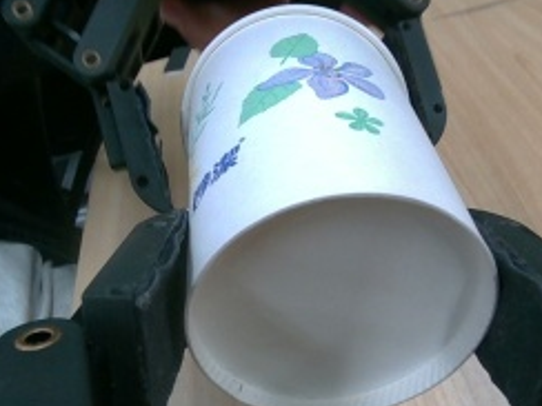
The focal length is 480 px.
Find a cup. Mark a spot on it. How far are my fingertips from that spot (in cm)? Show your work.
Where the fingertips would meet: at (323, 247), depth ≈ 11.2 cm
Cup: at (343, 269), depth ≈ 7.6 cm
Ahead = object depth - fingertip depth = 7.6 - 11.2 = -3.6 cm
Right of the fingertips ≈ 0.0 cm
Down from the fingertips ≈ 0.1 cm
Total distance = √(ahead² + right² + down²) = √((-3.6)² + 0.0² + 0.1²) = 3.6 cm
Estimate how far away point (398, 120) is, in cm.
8.8
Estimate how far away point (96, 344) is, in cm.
6.9
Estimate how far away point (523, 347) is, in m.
0.08
